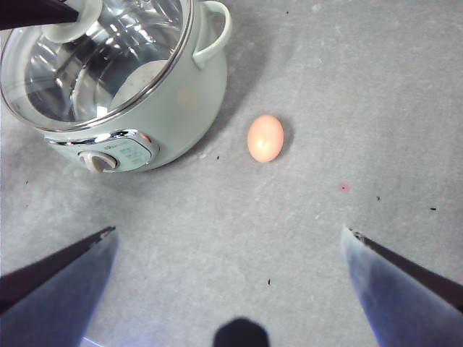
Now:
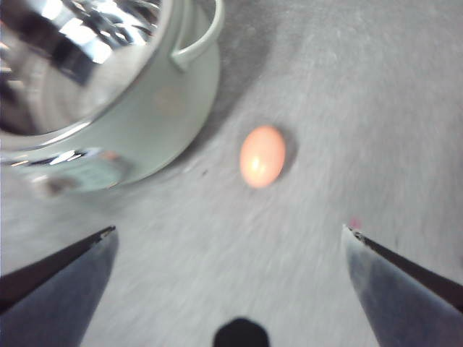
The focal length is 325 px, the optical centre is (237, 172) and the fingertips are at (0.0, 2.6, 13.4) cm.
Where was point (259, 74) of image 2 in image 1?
[259, 78]
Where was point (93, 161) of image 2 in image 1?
[131, 140]
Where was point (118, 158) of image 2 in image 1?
[150, 140]
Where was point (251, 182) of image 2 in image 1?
[257, 158]
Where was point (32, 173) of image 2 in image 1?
[78, 151]
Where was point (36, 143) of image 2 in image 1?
[80, 126]
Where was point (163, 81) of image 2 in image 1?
[186, 77]
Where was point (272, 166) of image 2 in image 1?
[274, 144]
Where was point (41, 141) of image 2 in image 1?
[84, 124]
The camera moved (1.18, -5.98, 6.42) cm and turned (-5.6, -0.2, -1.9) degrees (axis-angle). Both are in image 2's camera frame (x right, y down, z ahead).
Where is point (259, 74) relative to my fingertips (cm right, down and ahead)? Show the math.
In image 1: (259, 78)
Lens distortion: small
With the camera's turn undone = (259, 78) rotated by (5.6, 0.2, 1.9) degrees = (265, 43)
Parallax in y = 43 - 74 = -31 px
Pixels from centre = 43 - 172 = -129 px
Depth = (focal length * move down - pixels from centre * move ahead) / parallax = (325 * (-5.98) - (-129) * 6.42) / (-31) = (-1943.5 - (-828.18)) / (-31) = -1115.32 / (-31) = 36.0 cm
Right of the camera = (x - centre x) * depth / focal length = (259 - 237) * 36.0 / 325 = 2.4 cm
Down from the camera = (y - centre y) * depth / focal length = (74 - 172) * 36.0 / 325 = -10.9 cm
From the fingertips = (right, down, depth) - fingertips = (2.4, -10.9, 36.0) - (0.0, 2.6, 13.4) = (2.4, -13.5, 22.6) cm
Is that point where the fingertips would close? no
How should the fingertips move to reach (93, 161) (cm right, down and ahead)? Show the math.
In image 1: (131, 140)
Lens distortion: small
With the camera's turn undone = (131, 140) rotated by (5.6, 0.2, 1.9) degrees = (132, 104)
Parallax in y = 104 - 161 = -57 px
Pixels from centre = 104 - 172 = -68 px
Depth = (focal length * move down - pixels from centre * move ahead) / parallax = (325 * (-5.98) - (-68) * 6.42) / (-57) = (-1943.5 - (-436.56)) / (-57) = -1506.94 / (-57) = 26.4 cm
Right of the camera ≈ -11.5 cm
Down from the camera ≈ -0.9 cm
From the fingertips = (right, down, depth) - fingertips = (-11.5, -0.9, 26.4) - (0.0, 2.6, 13.4) = (-11.5, -3.5, 13.0) cm
Is that point where the fingertips would close? no
